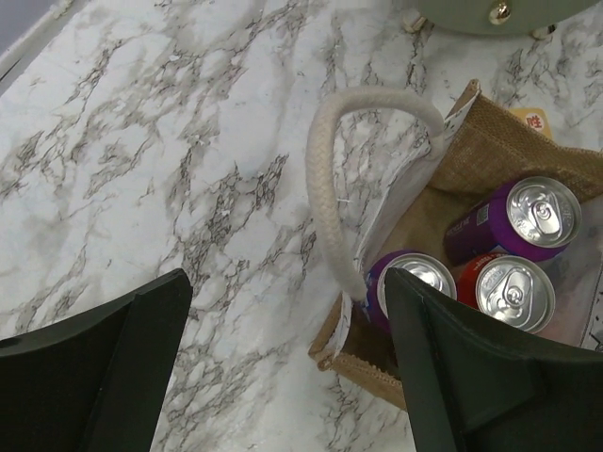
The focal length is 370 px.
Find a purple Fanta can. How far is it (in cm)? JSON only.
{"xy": [530, 218], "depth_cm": 26.1}
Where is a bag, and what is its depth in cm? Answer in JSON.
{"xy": [478, 150], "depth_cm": 28.6}
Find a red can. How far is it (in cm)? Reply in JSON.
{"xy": [467, 280], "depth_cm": 25.7}
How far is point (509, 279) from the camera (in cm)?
25.0
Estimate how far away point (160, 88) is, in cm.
42.3
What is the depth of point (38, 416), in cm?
6.4
